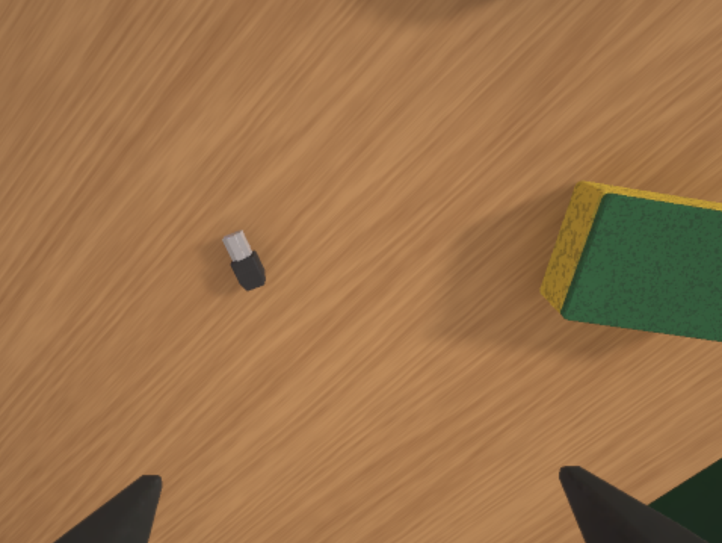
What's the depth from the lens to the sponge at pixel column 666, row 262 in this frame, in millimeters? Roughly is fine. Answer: 296 millimetres
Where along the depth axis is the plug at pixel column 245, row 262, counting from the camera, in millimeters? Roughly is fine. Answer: 310 millimetres
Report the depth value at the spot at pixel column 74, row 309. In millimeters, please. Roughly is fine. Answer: 328 millimetres
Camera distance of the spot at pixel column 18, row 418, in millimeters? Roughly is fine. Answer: 353 millimetres
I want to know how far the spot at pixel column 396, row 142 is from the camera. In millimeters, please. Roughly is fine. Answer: 305 millimetres
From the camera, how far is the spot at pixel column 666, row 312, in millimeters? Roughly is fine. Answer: 307 millimetres
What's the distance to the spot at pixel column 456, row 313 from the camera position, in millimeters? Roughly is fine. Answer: 344 millimetres
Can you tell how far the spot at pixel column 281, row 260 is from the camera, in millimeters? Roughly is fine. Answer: 325 millimetres
